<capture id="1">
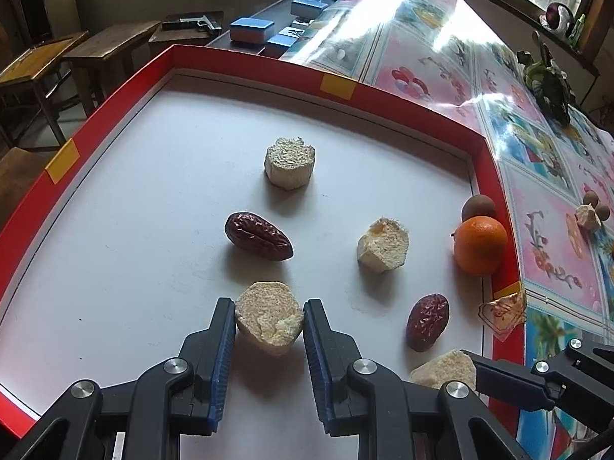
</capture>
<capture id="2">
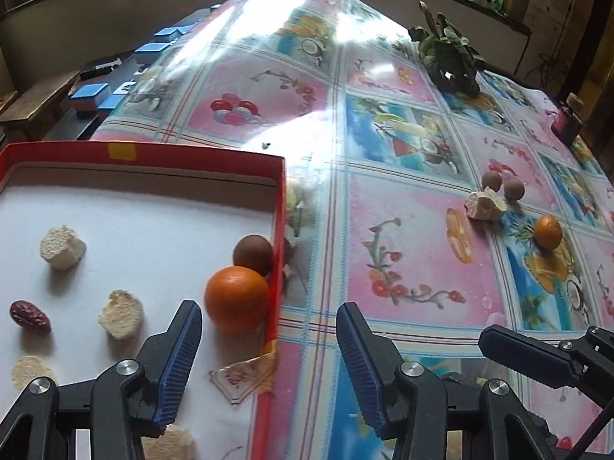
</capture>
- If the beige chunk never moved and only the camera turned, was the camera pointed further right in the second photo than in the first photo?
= yes
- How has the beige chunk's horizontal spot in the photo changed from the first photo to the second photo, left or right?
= left
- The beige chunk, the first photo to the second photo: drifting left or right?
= left
